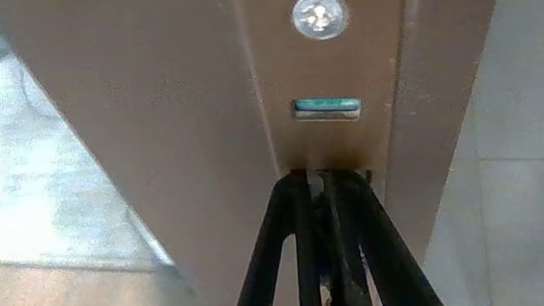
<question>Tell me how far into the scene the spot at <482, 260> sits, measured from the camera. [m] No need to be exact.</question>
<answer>1.24 m</answer>
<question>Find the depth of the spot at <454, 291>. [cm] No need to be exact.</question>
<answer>121 cm</answer>
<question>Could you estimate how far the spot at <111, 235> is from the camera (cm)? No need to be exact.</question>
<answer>131 cm</answer>
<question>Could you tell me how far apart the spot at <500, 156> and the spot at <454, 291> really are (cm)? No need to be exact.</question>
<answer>37 cm</answer>
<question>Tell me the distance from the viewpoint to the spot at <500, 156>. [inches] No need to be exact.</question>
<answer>54 in</answer>
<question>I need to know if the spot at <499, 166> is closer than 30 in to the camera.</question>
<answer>no</answer>
